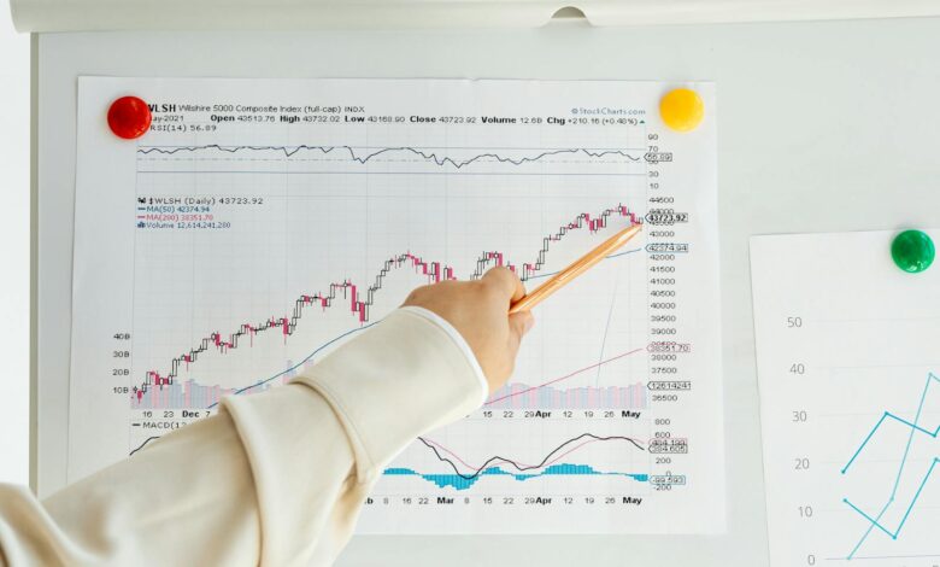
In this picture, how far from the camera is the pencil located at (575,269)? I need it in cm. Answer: 59.6
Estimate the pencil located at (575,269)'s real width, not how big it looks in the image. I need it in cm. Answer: 0.7
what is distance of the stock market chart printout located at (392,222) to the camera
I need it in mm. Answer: 608
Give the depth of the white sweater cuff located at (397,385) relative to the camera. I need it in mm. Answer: 489
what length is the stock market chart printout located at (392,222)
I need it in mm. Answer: 310
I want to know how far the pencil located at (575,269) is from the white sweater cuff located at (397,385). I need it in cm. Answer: 13.9
